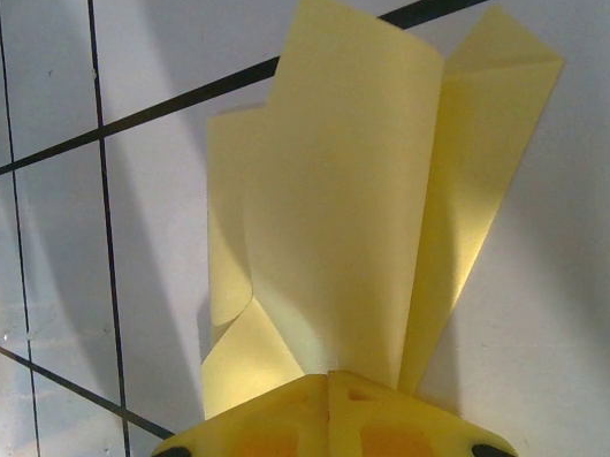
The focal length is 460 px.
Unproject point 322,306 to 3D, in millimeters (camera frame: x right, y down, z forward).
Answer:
(4, 16, 91)

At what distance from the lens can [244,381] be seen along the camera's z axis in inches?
4.37

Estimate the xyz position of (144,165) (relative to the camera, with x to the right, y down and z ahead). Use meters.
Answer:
(-0.050, -0.020, 0.142)

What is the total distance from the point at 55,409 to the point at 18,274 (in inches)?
2.80

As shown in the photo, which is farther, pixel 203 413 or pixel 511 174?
pixel 203 413

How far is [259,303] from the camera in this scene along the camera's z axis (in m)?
0.10

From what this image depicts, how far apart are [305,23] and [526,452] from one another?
0.271 feet

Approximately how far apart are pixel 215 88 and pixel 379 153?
0.06 meters

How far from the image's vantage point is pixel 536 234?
6.7 cm

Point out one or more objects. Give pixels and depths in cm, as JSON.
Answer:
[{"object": "folded paper", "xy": [347, 204], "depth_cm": 8.4}]

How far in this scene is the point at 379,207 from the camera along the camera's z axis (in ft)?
0.26

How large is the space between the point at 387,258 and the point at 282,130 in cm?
3.4

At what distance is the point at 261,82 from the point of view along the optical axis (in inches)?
4.09

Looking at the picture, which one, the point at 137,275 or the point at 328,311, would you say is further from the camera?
the point at 137,275

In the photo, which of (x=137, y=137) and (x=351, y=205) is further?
(x=137, y=137)

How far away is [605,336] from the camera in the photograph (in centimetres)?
6.1

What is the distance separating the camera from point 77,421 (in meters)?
0.19

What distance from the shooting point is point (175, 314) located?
0.14 meters
